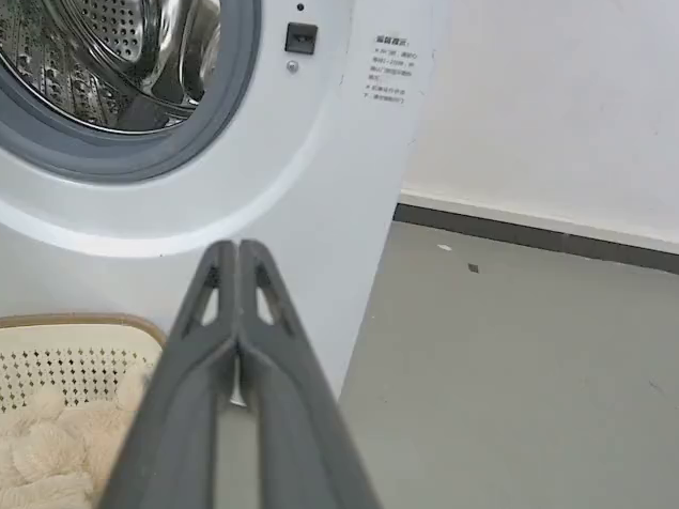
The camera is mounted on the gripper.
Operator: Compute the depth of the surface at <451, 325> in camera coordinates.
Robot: Around 880mm
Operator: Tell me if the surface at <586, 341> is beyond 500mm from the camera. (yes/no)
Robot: Yes
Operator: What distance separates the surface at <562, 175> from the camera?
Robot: Around 980mm
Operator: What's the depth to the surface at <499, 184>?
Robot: Around 999mm
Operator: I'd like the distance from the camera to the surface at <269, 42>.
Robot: Around 394mm
